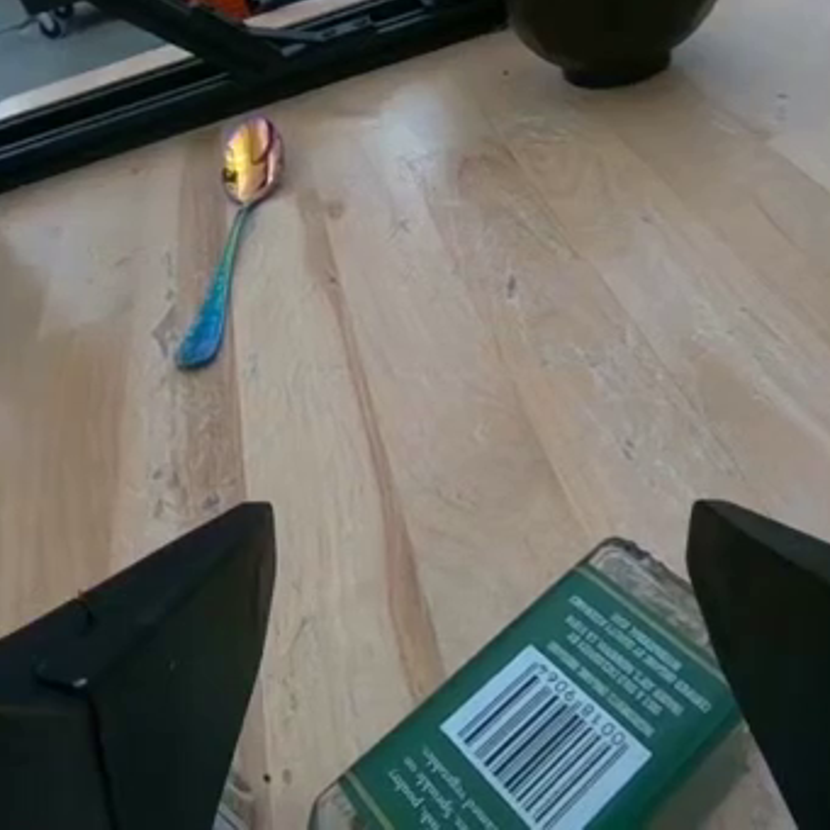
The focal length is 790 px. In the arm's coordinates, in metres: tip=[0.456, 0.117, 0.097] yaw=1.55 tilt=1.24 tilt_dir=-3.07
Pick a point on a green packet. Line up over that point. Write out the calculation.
Green packet: pixel (578, 702)
Where the gripper would land: (539, 702)
Gap right in the image ≈ 0.007 m
Gap up in the image ≈ 0.000 m
Image right, in the arm's axes = (cos(yaw), sin(yaw)) = (cos(1.55), sin(1.55)) = (0.021, 1.000)
Image up, in the arm's axes = (-sin(yaw), cos(yaw)) = (-1.000, 0.021)
Move = gap right × image right + gap up × image up = 0.007 × (0.021, 1.000) + 0.000 × (-1.000, 0.021) = (0.000, 0.007) m
New position = tip + move = (0.456, 0.117) + (0.000, 0.007) = (0.456, 0.124) m
Length of the move = √(0.000² + 0.007²) = 0.007 m
Lined up before moving (within 0.02 m)? 0.007 < 0.02, so yes
